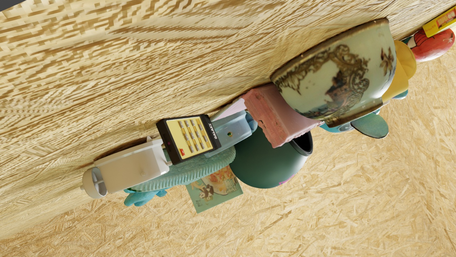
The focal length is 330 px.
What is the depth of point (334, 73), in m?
0.378
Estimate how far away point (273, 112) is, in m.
0.505
